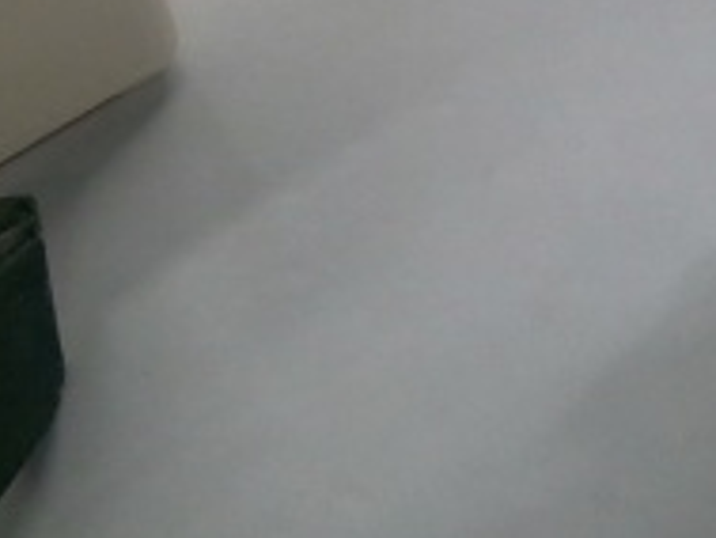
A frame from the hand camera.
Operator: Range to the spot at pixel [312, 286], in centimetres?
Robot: The camera is 10 cm from the spot at pixel [312, 286].
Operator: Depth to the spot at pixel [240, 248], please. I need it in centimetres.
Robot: The spot at pixel [240, 248] sits about 10 cm away.
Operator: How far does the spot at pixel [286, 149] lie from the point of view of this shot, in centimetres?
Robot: Approximately 11 cm.
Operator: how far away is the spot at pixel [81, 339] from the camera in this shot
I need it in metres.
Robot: Approximately 0.10 m.
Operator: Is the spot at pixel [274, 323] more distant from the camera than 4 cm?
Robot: yep
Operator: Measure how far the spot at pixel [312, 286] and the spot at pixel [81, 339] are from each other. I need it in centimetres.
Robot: Roughly 3 cm in a straight line.
